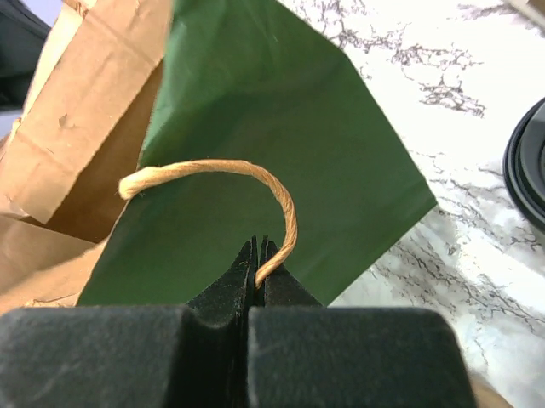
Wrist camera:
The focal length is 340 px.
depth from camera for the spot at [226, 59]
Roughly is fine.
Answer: about 12 cm
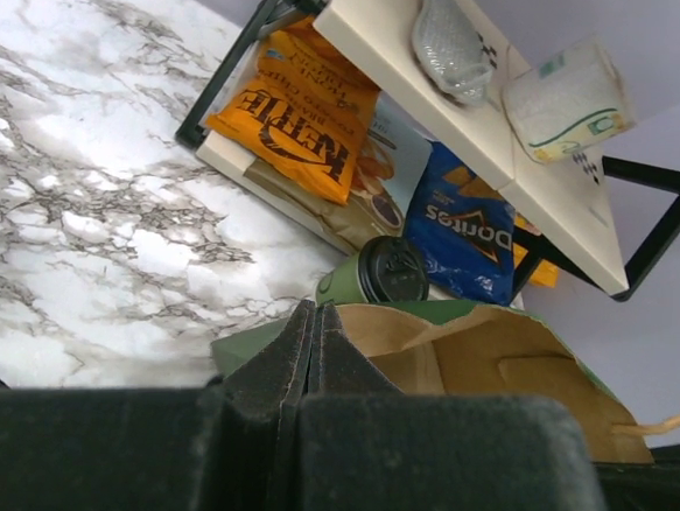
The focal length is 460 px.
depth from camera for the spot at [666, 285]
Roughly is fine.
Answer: about 70 cm
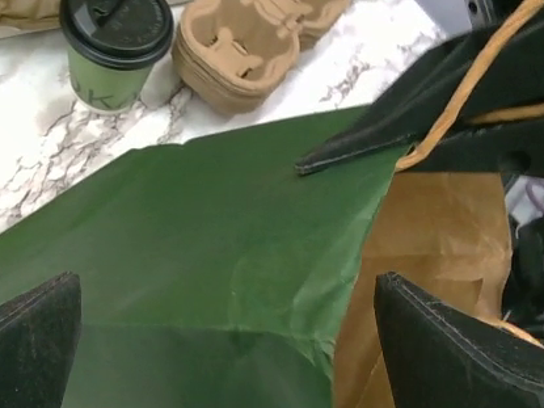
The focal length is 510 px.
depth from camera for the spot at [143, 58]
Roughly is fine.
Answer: about 40 cm
